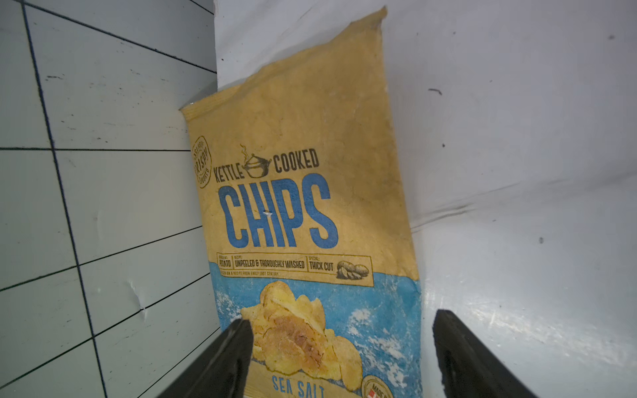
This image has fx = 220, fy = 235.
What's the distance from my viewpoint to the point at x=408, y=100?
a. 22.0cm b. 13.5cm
b.

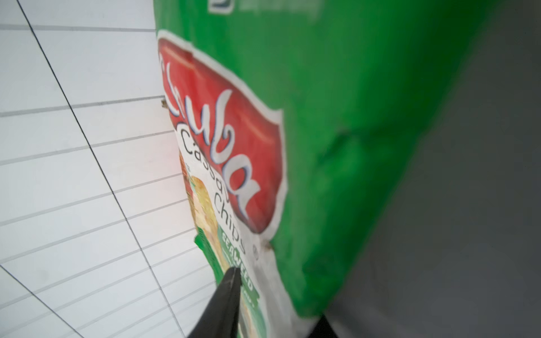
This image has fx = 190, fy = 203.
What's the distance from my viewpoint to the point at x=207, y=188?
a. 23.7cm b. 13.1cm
b.

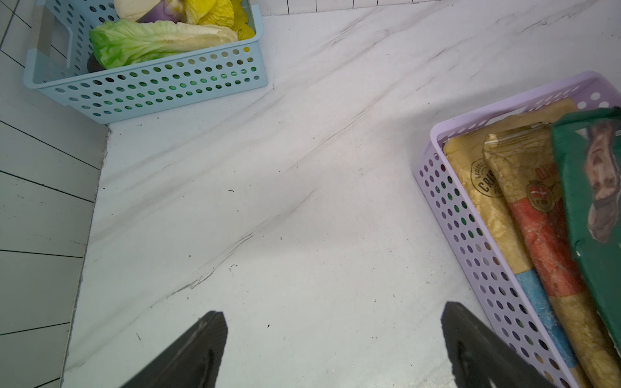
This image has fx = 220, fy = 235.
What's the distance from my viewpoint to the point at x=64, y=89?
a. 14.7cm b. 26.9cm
b.

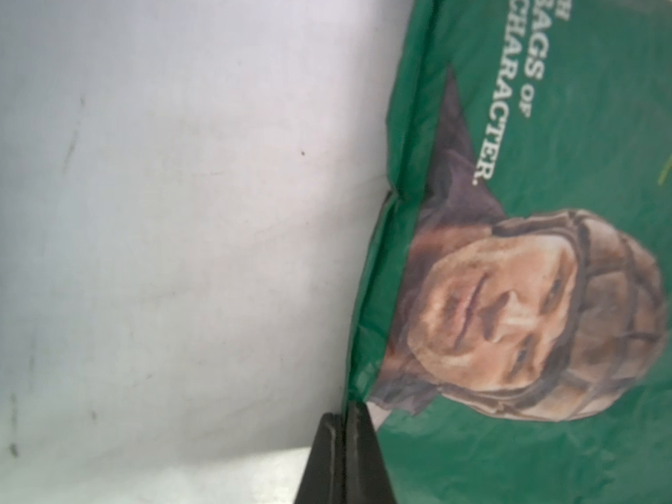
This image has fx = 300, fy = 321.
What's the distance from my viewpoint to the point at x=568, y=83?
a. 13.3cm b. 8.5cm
b.

